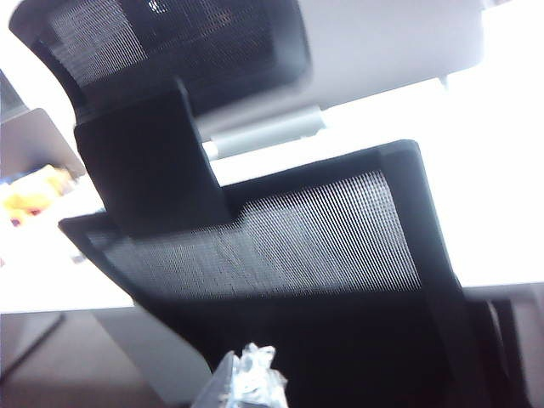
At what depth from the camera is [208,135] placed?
117.1 centimetres

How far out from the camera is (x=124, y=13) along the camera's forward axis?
0.361 metres

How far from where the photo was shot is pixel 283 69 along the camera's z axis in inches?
13.18

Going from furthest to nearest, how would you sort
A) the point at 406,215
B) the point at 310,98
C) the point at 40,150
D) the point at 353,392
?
the point at 40,150
the point at 310,98
the point at 353,392
the point at 406,215

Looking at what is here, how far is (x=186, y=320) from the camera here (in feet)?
1.979

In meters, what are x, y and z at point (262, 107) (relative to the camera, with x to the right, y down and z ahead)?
(-0.043, -0.276, 1.117)

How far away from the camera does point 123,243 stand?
0.499 m

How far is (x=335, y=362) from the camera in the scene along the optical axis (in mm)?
565

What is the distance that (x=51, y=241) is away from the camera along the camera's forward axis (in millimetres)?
1029

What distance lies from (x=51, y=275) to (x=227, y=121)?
612mm

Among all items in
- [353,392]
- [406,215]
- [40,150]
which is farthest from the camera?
[40,150]

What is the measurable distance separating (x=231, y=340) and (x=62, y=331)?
1.639 metres

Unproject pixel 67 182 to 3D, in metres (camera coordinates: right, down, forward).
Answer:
(-0.820, -0.080, 1.522)

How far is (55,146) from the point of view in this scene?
5.020ft

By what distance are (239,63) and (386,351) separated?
0.414 m

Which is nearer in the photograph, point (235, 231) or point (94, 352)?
point (235, 231)

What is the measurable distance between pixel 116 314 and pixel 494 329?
58.7cm

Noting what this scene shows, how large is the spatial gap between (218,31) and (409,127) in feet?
1.951

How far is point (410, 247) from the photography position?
1.266ft

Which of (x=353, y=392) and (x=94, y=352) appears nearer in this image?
(x=353, y=392)

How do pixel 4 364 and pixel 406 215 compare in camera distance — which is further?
pixel 4 364

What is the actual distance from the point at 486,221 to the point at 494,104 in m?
0.386

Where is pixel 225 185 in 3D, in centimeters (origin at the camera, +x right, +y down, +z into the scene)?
(-4.9, -1.6, 36.8)
